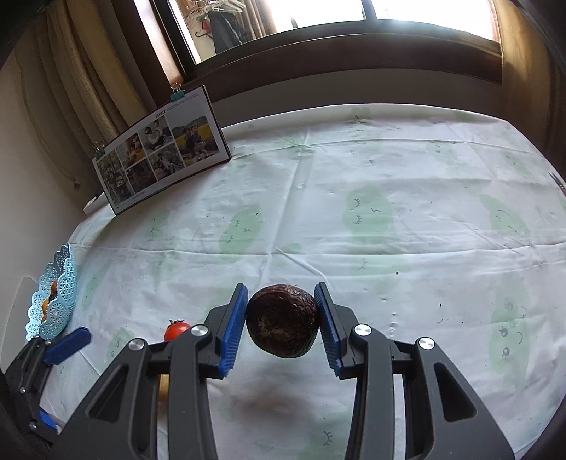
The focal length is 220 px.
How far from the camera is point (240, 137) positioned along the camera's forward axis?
1.274 ft

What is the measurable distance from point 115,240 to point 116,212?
0.114 m

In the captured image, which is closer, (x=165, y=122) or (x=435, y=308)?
(x=435, y=308)

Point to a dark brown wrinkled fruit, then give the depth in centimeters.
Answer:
(282, 326), 9.9 centimeters

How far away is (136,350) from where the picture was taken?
0.060m

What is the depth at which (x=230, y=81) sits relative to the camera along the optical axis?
0.571m

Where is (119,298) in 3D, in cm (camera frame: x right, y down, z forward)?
(-19.7, 7.9, 20.2)

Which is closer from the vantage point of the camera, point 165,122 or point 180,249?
point 180,249

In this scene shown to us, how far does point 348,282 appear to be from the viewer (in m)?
0.146

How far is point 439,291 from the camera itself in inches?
4.58

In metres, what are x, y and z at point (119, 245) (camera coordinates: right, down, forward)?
(-0.266, 0.020, 0.284)

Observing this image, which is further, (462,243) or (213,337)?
(462,243)

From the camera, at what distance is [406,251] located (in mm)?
146

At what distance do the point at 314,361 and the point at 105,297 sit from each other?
270mm

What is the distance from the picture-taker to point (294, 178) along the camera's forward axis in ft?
0.812

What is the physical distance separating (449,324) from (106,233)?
1.717 feet

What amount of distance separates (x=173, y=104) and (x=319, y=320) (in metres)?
0.379

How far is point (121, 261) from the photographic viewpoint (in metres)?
0.252
